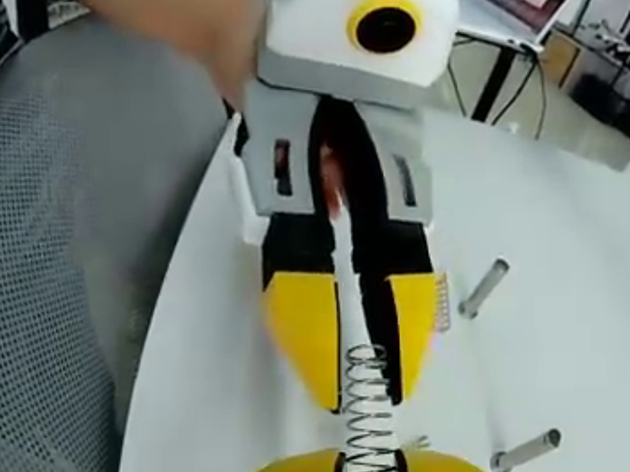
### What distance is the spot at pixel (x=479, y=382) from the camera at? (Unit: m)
Approximately 0.233 m.

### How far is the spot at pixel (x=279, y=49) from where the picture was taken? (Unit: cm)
Approximately 13.6 cm.

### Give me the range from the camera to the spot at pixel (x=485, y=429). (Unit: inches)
Approximately 8.2 in.

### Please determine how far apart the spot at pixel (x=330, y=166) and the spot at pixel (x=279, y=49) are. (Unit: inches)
Approximately 2.7 in.

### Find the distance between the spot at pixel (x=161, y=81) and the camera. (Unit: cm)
Approximately 32.1 cm.

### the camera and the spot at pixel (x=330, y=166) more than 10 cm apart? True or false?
True.

